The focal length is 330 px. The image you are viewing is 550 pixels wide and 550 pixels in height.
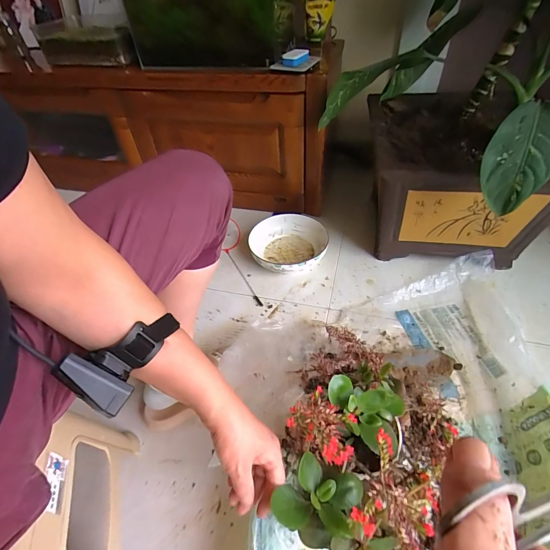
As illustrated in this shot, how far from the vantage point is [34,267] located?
24.9 centimetres

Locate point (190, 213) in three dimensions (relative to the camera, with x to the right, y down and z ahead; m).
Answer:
(-0.106, -0.077, 0.410)

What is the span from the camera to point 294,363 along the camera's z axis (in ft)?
2.306

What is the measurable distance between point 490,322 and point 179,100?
0.982 meters

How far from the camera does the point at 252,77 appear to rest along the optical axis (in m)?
0.847

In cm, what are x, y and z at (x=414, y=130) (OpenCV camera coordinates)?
(34.0, -35.1, 79.2)

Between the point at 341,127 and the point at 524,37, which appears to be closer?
the point at 524,37

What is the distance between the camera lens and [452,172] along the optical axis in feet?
2.141

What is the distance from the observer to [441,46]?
31.48 inches

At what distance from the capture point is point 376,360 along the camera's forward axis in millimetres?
649

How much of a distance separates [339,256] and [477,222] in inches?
13.89

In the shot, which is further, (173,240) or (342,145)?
(342,145)

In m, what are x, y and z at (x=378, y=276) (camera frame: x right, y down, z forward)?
(0.279, 0.005, 0.886)

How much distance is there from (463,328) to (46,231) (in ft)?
2.636

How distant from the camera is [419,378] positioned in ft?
2.200

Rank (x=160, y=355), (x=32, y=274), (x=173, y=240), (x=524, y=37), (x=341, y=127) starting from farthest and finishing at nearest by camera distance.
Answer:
(x=341, y=127) → (x=524, y=37) → (x=173, y=240) → (x=160, y=355) → (x=32, y=274)

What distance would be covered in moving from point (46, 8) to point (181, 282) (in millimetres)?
1416

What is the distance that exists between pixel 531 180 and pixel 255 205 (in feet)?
2.483

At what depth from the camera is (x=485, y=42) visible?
2.574 ft

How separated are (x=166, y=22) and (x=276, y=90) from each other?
0.417 meters

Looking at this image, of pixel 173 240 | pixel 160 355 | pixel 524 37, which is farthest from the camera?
pixel 524 37

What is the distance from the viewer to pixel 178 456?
0.605 metres

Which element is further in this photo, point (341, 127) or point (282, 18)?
point (341, 127)
